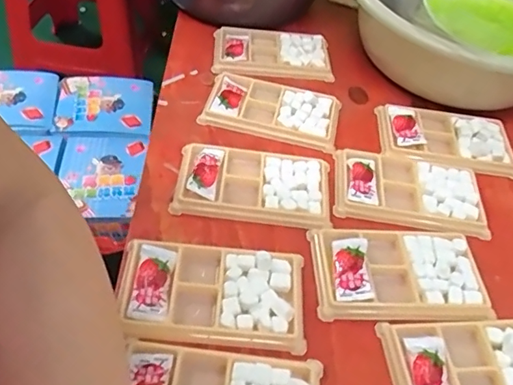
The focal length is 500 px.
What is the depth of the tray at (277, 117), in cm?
51.4
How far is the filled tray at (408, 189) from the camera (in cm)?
45.9
